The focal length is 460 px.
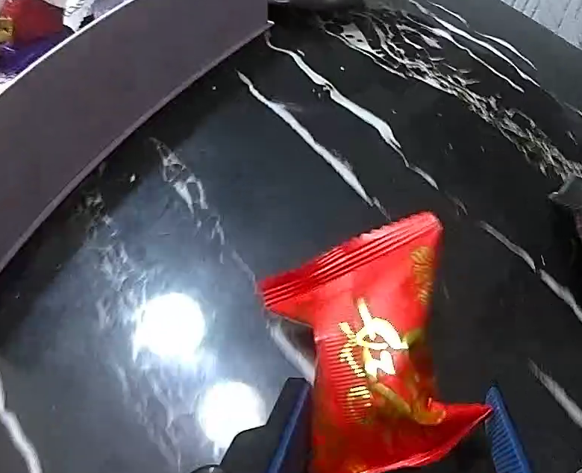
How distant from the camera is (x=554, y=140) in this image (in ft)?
0.62

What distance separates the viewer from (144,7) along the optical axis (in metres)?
0.17

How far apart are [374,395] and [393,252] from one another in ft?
0.12

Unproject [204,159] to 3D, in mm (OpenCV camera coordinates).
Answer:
(-36, -31, 184)

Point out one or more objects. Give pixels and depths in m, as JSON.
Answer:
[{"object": "black marble table", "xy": [218, 186], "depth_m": 0.175}, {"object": "lavender open box", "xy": [47, 96], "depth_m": 0.148}]

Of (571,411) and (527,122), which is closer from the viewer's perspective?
(571,411)

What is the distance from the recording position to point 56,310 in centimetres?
14.7

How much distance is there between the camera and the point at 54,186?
170 mm

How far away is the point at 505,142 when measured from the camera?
7.33 inches

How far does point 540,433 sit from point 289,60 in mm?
204

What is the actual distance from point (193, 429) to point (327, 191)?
97mm

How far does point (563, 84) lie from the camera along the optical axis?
0.22 metres

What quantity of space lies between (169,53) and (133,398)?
0.474 ft

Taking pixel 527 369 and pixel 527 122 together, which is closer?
pixel 527 369

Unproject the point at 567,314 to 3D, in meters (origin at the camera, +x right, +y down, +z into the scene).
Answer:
(0.095, 0.027, 0.136)

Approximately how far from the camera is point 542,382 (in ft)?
0.40

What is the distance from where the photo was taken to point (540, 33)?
9.98 inches

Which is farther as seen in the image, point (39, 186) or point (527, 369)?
point (39, 186)
